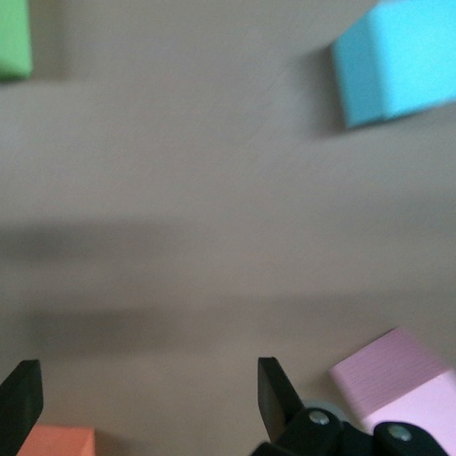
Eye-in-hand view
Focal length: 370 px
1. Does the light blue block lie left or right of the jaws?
right
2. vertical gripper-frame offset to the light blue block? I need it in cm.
up 14 cm
